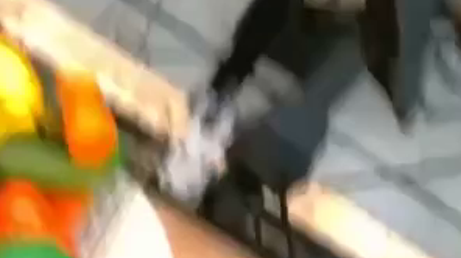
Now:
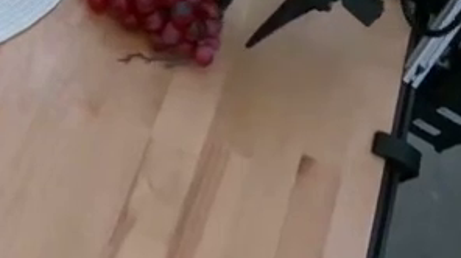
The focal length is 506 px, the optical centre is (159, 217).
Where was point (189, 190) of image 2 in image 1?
out of view
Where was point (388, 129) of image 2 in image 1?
out of view
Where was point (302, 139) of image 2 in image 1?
out of view
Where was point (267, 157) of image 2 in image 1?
out of view
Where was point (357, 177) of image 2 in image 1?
out of view
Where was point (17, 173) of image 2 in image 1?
out of view
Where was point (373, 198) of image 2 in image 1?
out of view
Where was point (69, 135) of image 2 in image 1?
out of view
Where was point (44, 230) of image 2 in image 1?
out of view
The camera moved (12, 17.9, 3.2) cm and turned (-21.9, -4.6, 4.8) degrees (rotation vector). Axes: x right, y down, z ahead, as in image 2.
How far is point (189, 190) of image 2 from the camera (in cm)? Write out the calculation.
In image 1: out of view, so can't triangulate
Estimated depth ≈ 43.2 cm
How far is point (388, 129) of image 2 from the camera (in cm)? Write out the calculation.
In image 1: out of view, so can't triangulate
Estimated depth ≈ 52.1 cm
